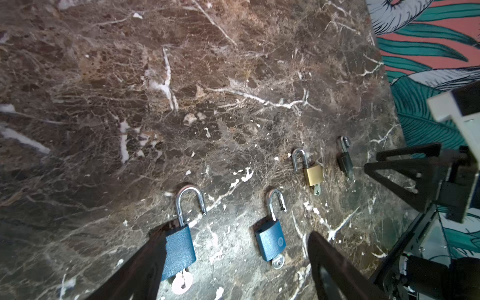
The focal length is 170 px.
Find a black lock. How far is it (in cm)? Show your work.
Pixel: (345, 162)
Edges: (341, 136), (347, 177)
Span in the image = √((347 − 341)² + (177 − 136)²) = 41 px
True span ≈ 7.8 cm
Depth = focal length × true span ÷ span in the image = 170 × 7.8 ÷ 41 = 32.3 cm
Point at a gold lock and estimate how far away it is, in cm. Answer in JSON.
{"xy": [313, 175], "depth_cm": 27.7}
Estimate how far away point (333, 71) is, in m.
0.367
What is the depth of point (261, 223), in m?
0.227
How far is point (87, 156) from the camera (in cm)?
15.3
